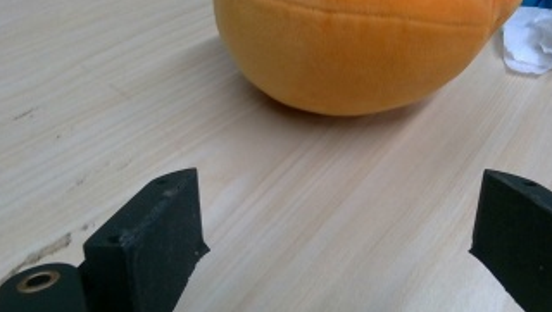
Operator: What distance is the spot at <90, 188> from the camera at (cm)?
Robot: About 17.8 cm
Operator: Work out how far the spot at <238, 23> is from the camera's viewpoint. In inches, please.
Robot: About 6.5 in
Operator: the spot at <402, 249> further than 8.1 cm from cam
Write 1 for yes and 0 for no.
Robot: 1
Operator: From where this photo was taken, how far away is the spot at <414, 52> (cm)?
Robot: About 15.8 cm
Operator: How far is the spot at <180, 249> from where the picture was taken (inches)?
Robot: About 3.3 in
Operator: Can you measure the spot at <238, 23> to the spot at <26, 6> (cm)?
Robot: About 19.6 cm
